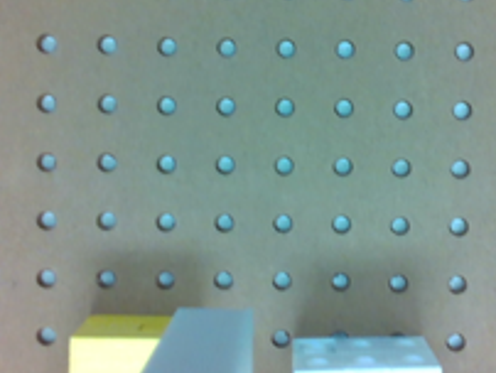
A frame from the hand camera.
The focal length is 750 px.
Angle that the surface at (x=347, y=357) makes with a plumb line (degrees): 1°
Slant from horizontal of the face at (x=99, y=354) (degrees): 1°
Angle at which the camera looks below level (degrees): 82°
